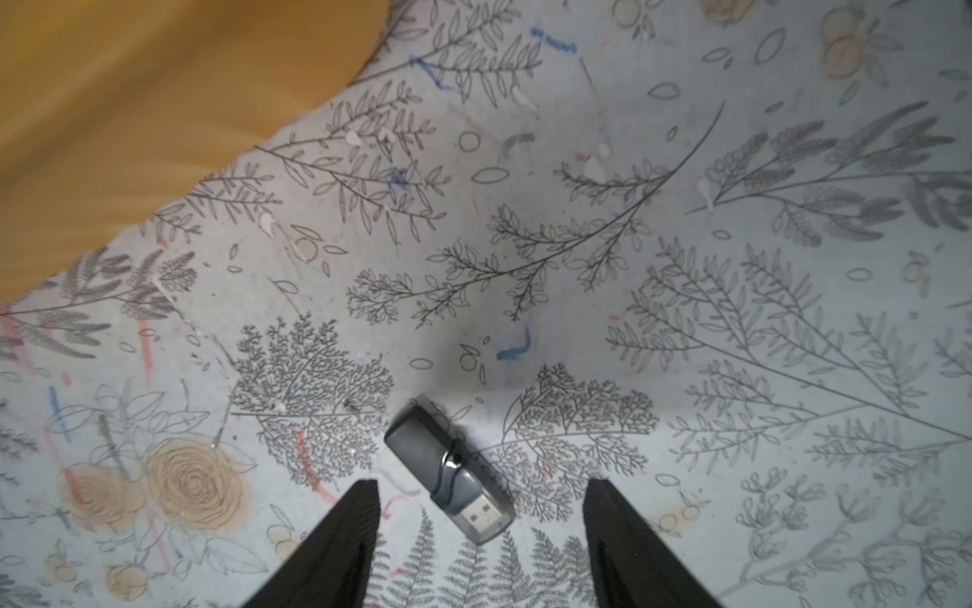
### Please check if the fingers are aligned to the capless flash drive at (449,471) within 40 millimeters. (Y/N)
Y

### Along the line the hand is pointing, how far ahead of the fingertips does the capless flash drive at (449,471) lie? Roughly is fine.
0.02 meters

